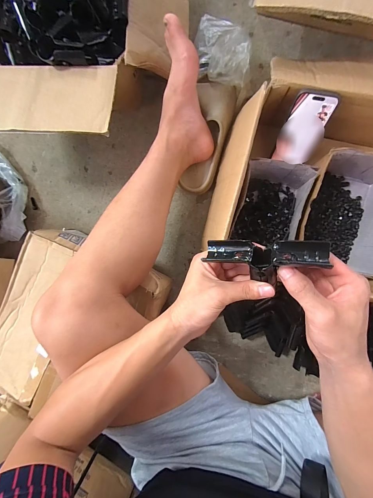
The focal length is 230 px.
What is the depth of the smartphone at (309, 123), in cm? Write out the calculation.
Opposite edges: (321, 91), (288, 164)
Actual span parallel to the image plane ≈ 14.8 cm
Span in the image = √((321 - 288)² + (164 - 91)²) = 80 px
Distance = focal length × actual span / span in the image = 230 × 14.8 / 80 = 42.5 cm
